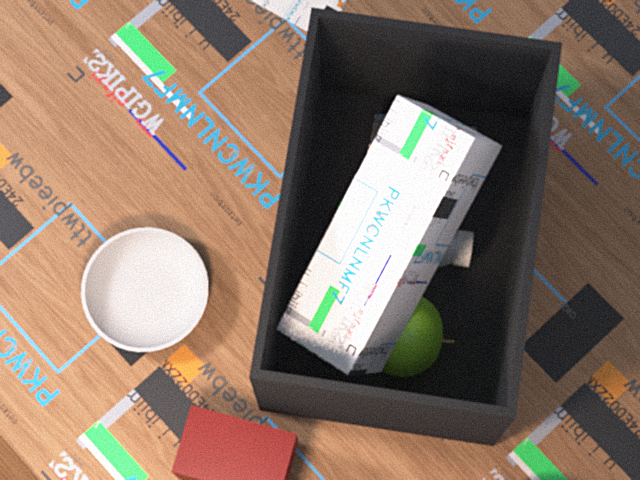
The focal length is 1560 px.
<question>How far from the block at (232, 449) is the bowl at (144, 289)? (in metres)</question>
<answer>roughly 0.18 metres</answer>
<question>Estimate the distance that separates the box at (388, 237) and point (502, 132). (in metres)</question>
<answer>roughly 0.23 metres</answer>
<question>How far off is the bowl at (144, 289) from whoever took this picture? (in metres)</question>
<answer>roughly 1.35 metres</answer>
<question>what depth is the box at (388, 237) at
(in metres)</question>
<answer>roughly 1.20 metres</answer>
